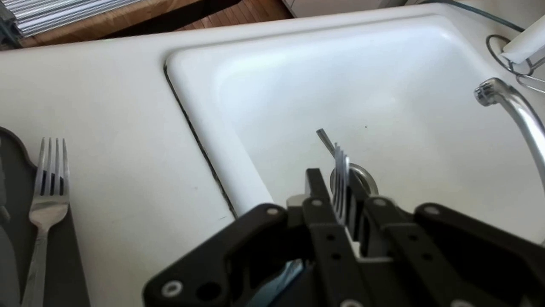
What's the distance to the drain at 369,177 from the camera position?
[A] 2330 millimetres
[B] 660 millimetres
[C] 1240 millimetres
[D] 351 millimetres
[B]

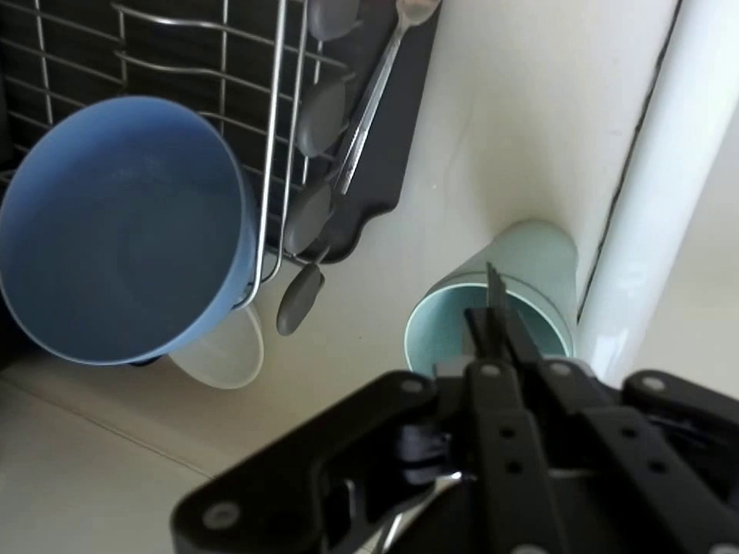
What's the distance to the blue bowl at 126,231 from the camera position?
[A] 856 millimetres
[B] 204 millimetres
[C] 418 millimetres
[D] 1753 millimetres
[C]

